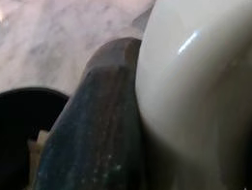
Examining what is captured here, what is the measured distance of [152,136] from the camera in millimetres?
65

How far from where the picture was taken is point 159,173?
70 millimetres

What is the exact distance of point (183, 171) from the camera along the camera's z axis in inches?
2.66

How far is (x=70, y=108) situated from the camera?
6.8cm

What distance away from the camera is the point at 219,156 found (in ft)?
0.215

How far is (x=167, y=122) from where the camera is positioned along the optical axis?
0.061m

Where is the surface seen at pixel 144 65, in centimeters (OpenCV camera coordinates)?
(0.3, -0.5, 6.3)

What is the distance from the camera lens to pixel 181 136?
0.062 metres

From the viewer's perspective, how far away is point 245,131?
0.064m

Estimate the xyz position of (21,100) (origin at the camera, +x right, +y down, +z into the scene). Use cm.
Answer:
(-22.4, 1.0, 85.2)

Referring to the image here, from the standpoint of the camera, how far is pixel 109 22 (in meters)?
1.450

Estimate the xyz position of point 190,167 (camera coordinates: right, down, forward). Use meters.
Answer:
(0.011, 0.012, 0.067)
